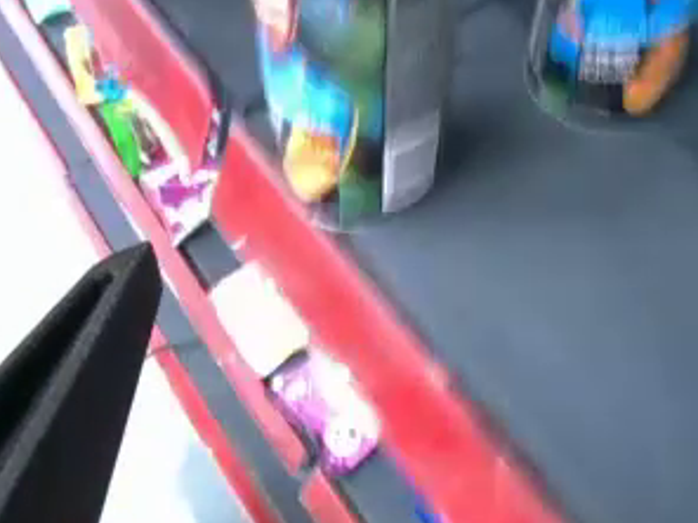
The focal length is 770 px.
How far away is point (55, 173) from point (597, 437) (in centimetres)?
143.1

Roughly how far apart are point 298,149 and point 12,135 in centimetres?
145.7

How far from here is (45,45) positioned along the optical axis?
3.338 feet

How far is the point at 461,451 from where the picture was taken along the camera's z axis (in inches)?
9.97

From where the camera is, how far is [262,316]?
0.761 meters

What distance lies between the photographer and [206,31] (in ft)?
1.226

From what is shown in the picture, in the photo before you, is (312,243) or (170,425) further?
(170,425)

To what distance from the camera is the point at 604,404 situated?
25.4 cm

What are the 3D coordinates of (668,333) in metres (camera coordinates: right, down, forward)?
(0.114, 0.026, 0.269)

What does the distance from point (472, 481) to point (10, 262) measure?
133.7cm

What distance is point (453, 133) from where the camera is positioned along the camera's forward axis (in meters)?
0.331

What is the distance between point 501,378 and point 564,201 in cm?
8.6

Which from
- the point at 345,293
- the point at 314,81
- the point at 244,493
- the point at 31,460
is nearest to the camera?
the point at 31,460

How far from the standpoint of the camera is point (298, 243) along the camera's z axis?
12.12 inches

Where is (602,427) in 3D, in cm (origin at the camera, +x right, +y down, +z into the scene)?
(8.4, 5.5, 24.9)

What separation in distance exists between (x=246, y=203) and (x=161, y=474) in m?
0.958

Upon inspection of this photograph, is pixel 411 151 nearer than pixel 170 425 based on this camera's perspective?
Yes

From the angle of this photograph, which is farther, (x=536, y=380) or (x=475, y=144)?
(x=475, y=144)

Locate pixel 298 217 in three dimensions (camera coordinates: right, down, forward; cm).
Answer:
(-1.9, -1.6, 30.6)

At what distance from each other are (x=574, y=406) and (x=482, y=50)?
0.182 meters

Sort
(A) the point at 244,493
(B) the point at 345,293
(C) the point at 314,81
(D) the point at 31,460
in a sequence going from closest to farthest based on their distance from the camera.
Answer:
(D) the point at 31,460 < (C) the point at 314,81 < (B) the point at 345,293 < (A) the point at 244,493

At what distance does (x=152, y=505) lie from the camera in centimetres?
116.4

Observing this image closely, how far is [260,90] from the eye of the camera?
0.349 metres
